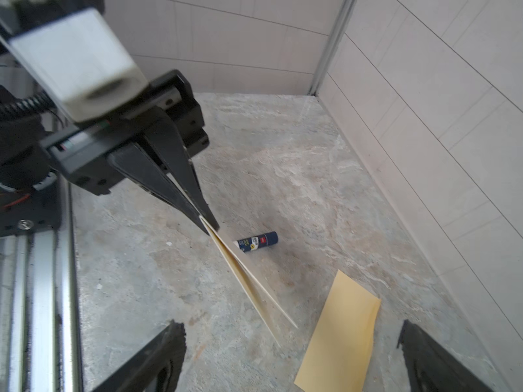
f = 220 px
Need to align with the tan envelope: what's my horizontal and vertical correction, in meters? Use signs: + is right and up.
+0.108, -0.310

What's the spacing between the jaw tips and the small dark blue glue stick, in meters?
0.350

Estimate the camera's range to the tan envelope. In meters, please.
0.425

